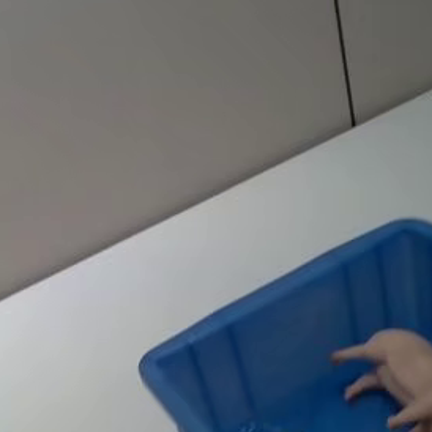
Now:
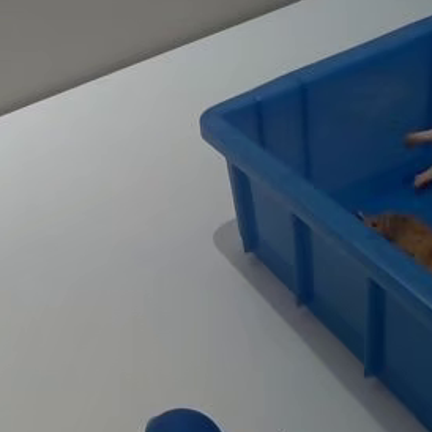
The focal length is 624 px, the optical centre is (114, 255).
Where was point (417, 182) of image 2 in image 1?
[347, 394]
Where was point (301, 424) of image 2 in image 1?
out of view
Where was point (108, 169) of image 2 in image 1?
[74, 373]
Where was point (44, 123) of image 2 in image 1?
[18, 320]
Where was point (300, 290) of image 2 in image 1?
out of view
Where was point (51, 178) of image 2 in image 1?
[22, 384]
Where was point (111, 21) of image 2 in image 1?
[76, 214]
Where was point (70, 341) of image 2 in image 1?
out of view
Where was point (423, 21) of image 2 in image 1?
[334, 251]
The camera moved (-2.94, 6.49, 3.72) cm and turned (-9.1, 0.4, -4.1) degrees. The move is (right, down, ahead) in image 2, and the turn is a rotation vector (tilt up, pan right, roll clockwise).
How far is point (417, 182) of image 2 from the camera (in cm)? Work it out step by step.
Match in image 1: (347, 394)
Lens distortion: small
Without the rotation = (347, 394) rotated by (9.1, -0.4, 4.1) degrees = (330, 308)
Parallax in y = 308 - 182 = 126 px
Pixels from centre = 308 - 255 = 53 px
Depth = (focal length * move down - pixels from centre * move ahead) / parallax = (624 * 6.49 - 53 * 3.72) / 126 = (4049.76 - 197.16) / 126 = 3852.6 / 126 = 30.6 cm
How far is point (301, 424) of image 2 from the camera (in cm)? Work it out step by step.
Match in image 1: out of view, so can't triangulate
Depth: about 22.4 cm
